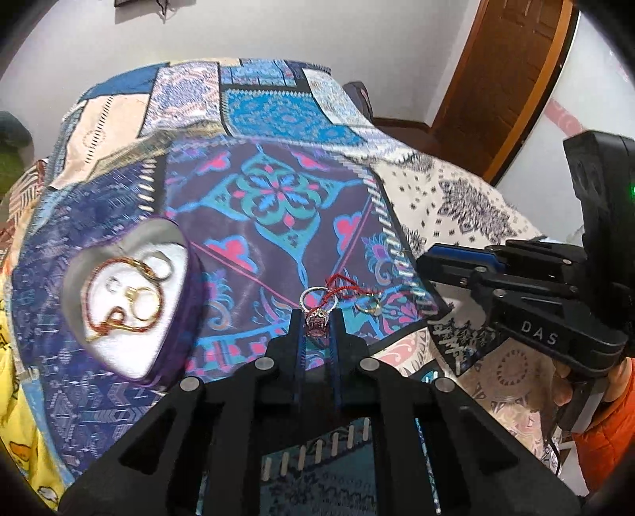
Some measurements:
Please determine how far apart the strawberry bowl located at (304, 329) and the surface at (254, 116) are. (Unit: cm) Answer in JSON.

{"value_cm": null}

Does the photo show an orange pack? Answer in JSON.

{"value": false}

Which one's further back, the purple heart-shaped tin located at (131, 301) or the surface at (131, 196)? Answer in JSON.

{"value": "surface at (131, 196)"}

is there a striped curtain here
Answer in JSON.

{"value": false}

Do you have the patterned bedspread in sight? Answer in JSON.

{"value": true}

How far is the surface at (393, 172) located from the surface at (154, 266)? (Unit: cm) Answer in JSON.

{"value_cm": 24.2}

